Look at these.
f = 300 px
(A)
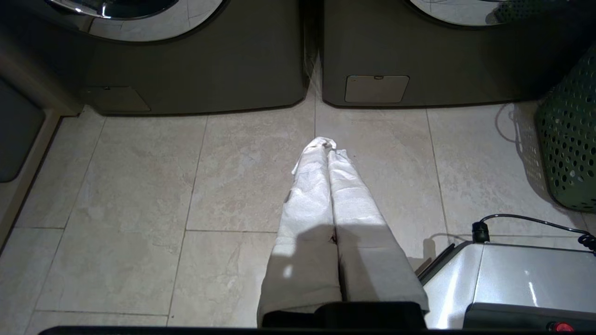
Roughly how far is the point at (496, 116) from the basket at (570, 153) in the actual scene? 238 millimetres
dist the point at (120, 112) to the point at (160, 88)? 232 millimetres
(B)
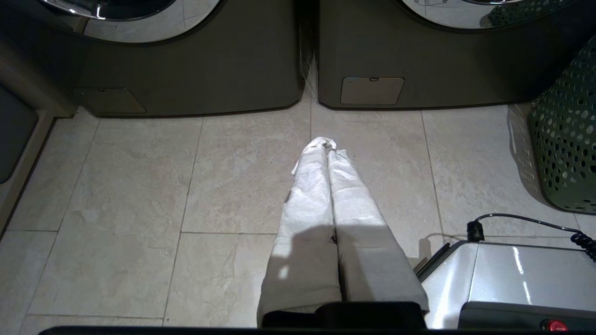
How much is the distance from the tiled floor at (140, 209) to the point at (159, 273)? 198 millimetres
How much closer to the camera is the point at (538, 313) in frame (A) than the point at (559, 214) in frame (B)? 335 millimetres
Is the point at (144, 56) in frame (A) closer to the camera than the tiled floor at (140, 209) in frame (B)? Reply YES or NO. YES
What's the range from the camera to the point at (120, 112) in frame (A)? 973 millimetres
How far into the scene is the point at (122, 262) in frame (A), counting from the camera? 818 millimetres
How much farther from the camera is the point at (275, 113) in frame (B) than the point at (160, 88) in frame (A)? 129 millimetres
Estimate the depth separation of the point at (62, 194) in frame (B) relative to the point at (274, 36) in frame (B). 191 millimetres
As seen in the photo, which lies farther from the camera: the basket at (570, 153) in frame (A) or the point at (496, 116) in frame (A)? the point at (496, 116) in frame (A)
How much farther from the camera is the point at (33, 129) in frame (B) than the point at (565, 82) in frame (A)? 192 millimetres
